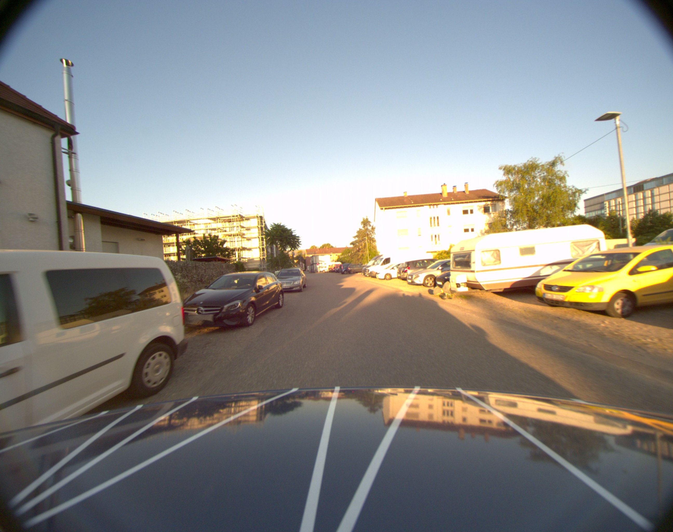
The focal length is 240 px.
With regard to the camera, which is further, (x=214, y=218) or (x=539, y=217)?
(x=214, y=218)

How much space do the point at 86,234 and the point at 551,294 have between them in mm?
14812

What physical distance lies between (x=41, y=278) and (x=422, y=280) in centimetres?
1360

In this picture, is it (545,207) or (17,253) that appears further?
(545,207)

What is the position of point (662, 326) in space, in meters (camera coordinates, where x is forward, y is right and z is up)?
(5.00, 6.87, -1.21)

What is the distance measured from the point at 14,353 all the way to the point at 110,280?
103cm

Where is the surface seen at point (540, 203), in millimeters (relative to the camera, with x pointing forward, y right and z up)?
(22784, 19500, 6245)

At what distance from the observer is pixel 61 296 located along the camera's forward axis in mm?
2175

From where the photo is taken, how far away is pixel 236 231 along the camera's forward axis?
45.0 metres

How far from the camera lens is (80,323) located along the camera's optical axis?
239 cm

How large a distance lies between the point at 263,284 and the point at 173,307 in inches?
169

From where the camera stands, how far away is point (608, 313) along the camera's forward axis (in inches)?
206

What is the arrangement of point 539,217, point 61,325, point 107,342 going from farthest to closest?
1. point 539,217
2. point 107,342
3. point 61,325

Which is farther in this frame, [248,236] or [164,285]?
[248,236]

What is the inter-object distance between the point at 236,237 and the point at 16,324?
45.9m

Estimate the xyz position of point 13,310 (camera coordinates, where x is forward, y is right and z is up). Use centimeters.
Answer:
(185, -253, -33)

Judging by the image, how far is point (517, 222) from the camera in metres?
28.4

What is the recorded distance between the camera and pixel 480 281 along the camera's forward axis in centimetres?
847

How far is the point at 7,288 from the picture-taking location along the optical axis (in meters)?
1.87

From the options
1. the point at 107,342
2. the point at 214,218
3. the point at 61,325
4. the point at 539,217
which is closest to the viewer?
the point at 61,325

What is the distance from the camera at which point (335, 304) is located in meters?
10.2

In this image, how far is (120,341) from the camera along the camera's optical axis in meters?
2.59

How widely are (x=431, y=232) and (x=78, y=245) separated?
36.3 meters
